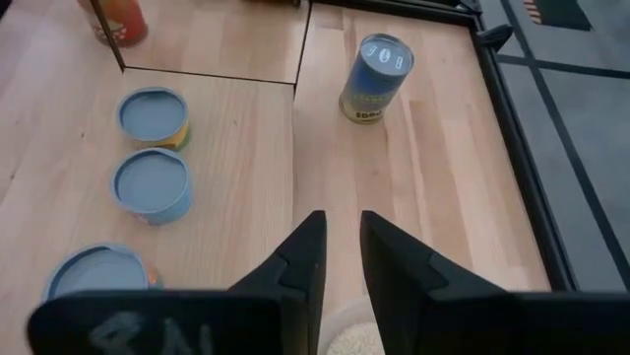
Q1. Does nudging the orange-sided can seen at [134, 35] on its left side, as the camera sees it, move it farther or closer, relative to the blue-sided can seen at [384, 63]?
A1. closer

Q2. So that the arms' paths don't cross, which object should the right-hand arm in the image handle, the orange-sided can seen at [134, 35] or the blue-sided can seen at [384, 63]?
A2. the blue-sided can

